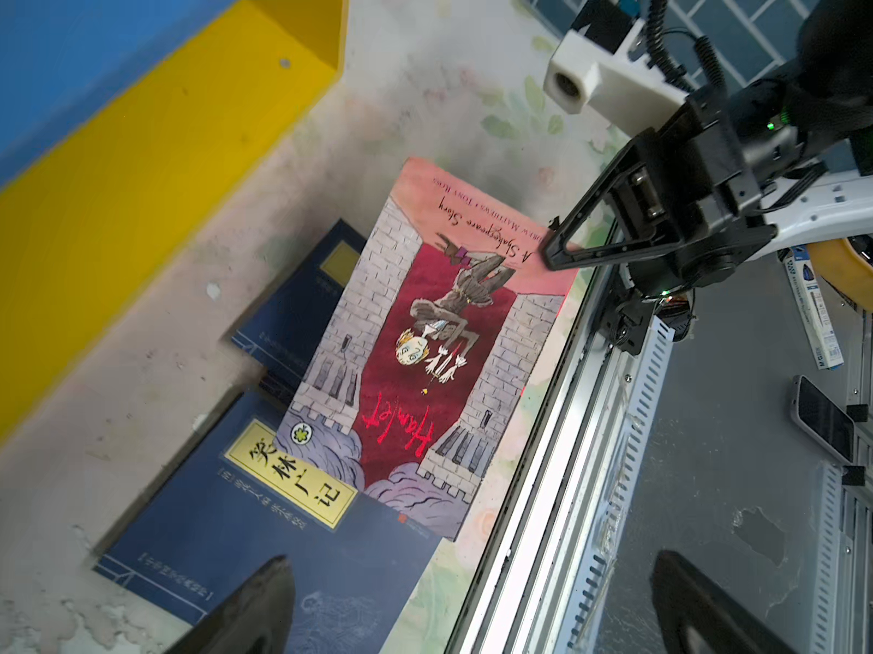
Robot, how far forward along the approach axis is the book seen at (451, 301) from your fingertips? A rough figure will do. Tell me briefly. -> About 0.17 metres, forward only.
How far to the side of the end effector does the book seen at (451, 301) lie? A rough figure will do. Tell me briefly. -> Estimate: 0.01 metres left.
